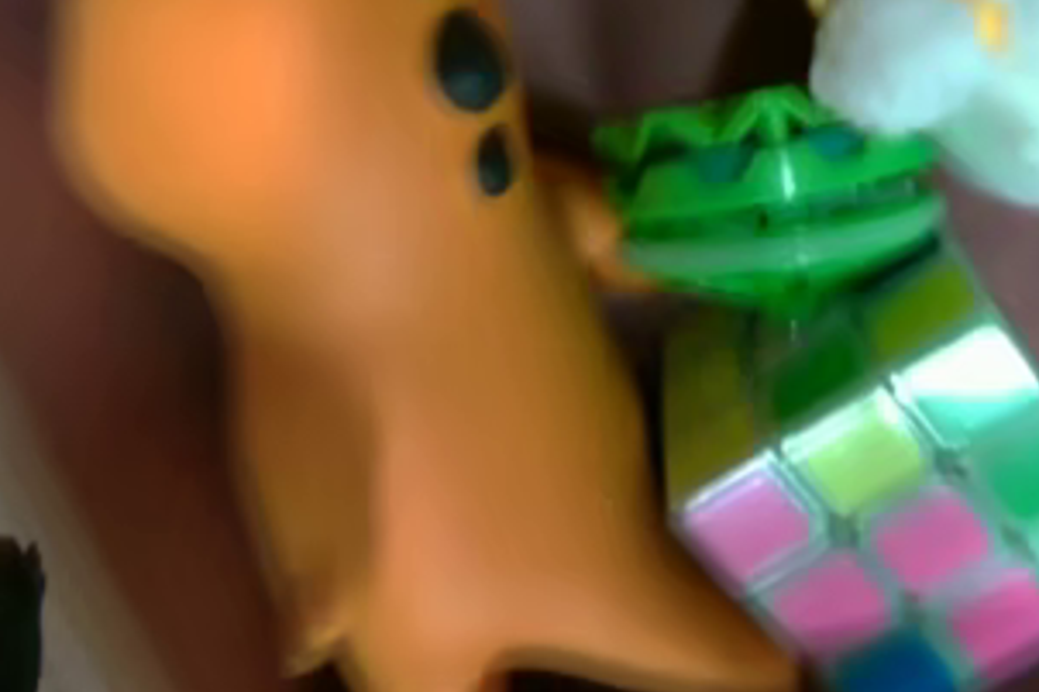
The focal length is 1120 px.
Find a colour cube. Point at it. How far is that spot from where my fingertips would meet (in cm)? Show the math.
Where the fingertips would meet: at (582, 595), depth: about 9.5 cm
Colour cube: at (913, 507), depth: about 16.3 cm
Forward = object depth - fingertip depth = 16.3 - 9.5 = 6.8 cm
Right of the fingertips: about 4.8 cm
Down from the fingertips: about 1.1 cm
Straight-line distance = sqrt(forward^2 + right^2 + down^2) = sqrt(6.8^2 + 4.8^2 + 1.1^2) = 8.4 cm
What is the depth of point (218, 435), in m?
0.174
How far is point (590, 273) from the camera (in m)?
0.173
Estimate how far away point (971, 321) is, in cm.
15.7
